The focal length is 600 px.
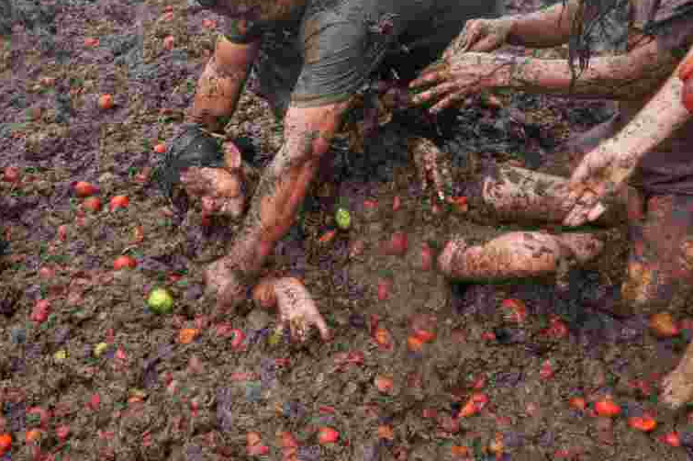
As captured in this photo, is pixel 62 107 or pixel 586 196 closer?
pixel 586 196

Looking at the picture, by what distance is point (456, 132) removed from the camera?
11.0 ft

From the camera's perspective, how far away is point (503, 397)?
89.2 inches

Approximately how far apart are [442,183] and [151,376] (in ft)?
5.02

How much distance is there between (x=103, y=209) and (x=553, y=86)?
87.9 inches

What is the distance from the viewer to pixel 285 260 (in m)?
2.69

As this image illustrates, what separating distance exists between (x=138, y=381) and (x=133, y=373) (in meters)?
0.04

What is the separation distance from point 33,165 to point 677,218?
3.24 metres

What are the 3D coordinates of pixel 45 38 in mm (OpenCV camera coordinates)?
(-2285, -1458, 4616)

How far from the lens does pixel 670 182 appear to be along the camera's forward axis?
7.87ft

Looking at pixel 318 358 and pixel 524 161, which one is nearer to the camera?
pixel 318 358

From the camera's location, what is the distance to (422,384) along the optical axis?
2.32m

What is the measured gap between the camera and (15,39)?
15.3 feet

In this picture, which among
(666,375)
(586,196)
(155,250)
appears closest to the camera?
(586,196)

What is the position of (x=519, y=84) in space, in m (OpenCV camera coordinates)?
(0.67, -0.56, 2.33)

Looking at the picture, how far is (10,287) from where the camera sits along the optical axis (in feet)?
8.93

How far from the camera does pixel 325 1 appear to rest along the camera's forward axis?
2.32m

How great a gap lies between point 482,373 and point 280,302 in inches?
33.4

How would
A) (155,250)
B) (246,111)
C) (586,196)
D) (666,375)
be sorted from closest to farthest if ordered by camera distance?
1. (586,196)
2. (666,375)
3. (155,250)
4. (246,111)

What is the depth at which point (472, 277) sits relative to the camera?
253cm

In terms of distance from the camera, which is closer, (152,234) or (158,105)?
(152,234)

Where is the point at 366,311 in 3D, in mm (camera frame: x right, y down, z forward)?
(86, 347, 2557)

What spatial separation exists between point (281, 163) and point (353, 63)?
0.47 metres
